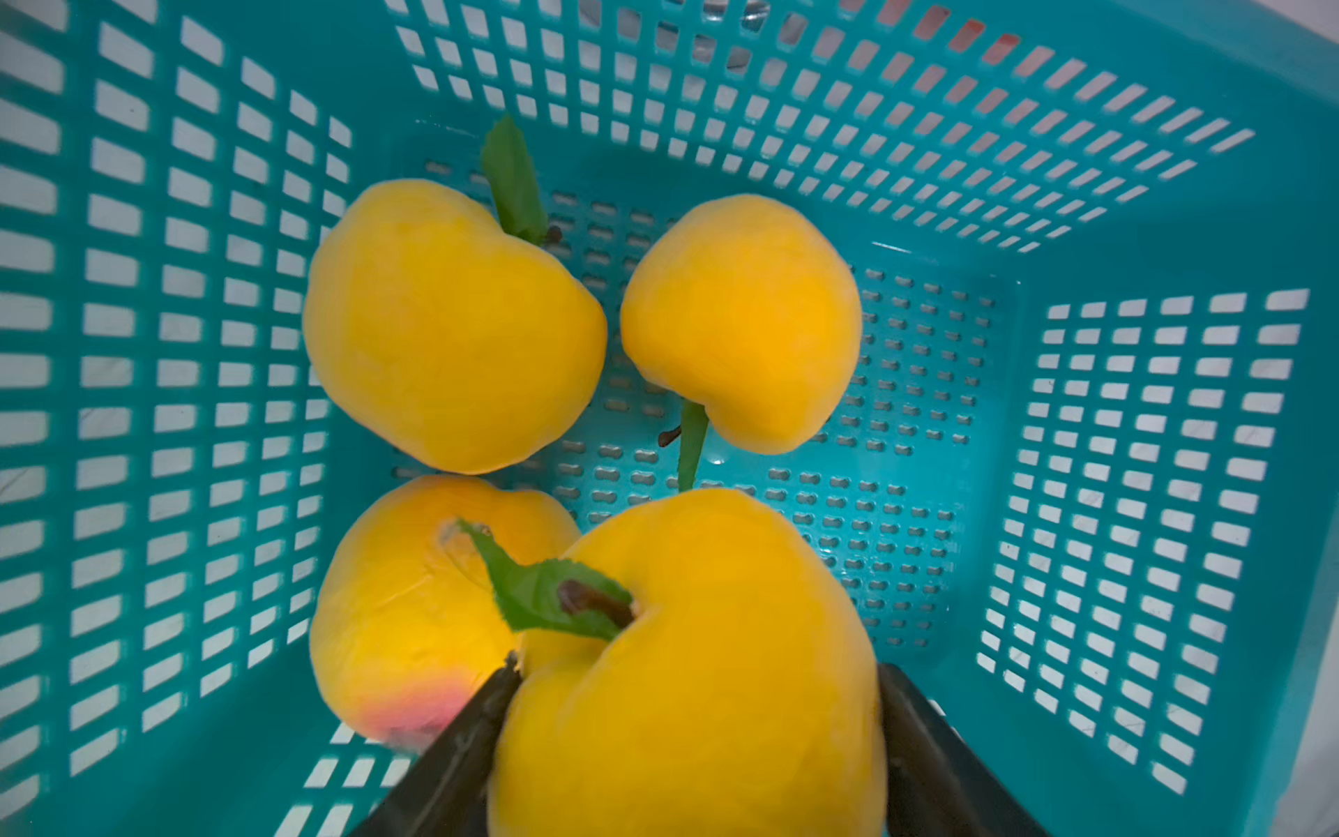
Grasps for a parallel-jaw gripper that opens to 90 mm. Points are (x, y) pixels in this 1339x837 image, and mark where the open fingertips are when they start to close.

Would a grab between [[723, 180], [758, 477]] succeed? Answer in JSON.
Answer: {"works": true}

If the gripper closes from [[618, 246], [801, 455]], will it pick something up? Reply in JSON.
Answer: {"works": true}

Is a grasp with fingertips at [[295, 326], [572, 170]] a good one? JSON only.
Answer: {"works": true}

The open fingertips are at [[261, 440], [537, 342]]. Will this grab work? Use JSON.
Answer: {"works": false, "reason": "finger_hits_object"}

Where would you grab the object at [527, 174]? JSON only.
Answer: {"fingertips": [[347, 430], [607, 260]]}

